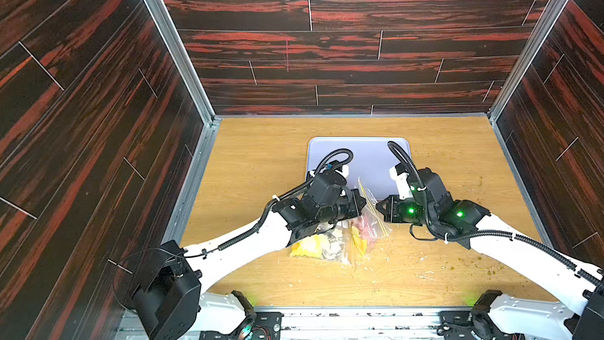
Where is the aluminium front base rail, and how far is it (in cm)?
(312, 334), 75.7 cm
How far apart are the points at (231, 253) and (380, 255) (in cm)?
51.8
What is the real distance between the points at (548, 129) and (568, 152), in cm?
10.0
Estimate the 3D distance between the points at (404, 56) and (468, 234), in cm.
67.4
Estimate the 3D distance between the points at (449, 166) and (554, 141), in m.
0.32
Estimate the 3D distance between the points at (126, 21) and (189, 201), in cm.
56.3
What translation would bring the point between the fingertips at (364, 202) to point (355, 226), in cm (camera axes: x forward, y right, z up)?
4.1, -2.3, -7.6
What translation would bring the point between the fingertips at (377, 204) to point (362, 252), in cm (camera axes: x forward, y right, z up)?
5.7, -3.7, -15.0
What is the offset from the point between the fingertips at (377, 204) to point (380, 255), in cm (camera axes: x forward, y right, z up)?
6.7, 1.7, -16.1
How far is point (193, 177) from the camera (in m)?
1.08
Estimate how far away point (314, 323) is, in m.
0.78
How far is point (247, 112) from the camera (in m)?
1.24
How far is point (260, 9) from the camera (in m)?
0.89
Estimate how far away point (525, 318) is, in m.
0.56
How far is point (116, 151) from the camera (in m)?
0.75
